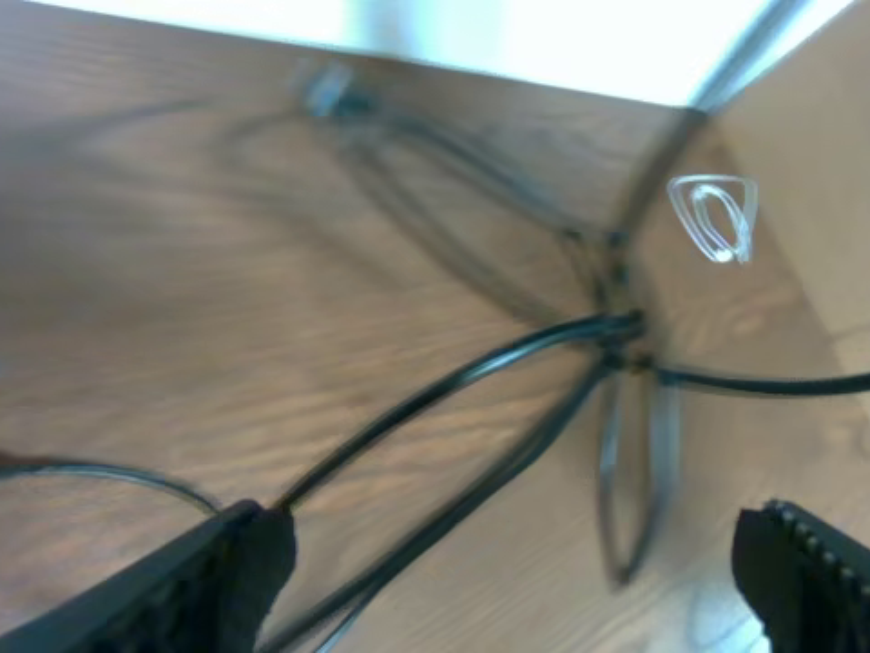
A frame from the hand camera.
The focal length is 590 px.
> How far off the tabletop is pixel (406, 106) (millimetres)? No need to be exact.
It's 0 mm up.
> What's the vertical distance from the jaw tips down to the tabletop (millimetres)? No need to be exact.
I'd estimate 263 mm.
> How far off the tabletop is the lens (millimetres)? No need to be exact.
The camera is at 343 mm.
